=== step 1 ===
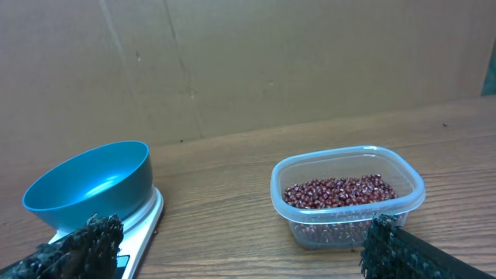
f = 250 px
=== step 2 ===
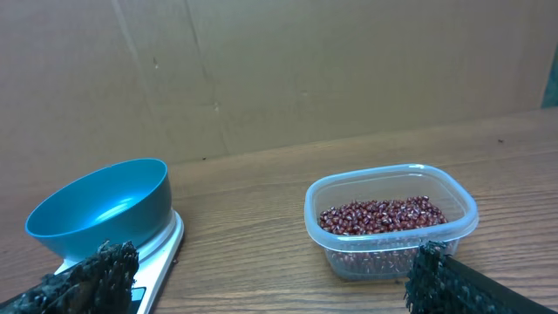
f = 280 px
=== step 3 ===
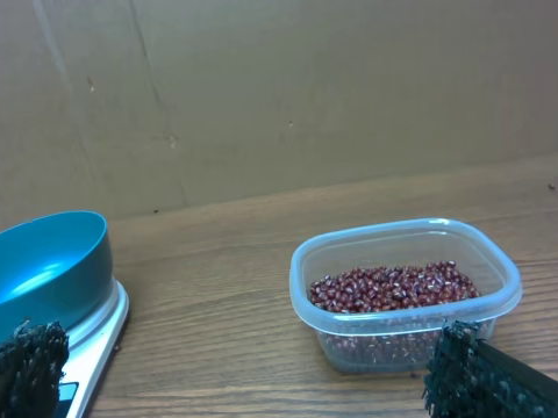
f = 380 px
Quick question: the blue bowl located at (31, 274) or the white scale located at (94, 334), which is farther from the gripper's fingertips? the blue bowl
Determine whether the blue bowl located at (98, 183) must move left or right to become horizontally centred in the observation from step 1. right
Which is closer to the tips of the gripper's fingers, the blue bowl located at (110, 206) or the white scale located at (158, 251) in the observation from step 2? the white scale
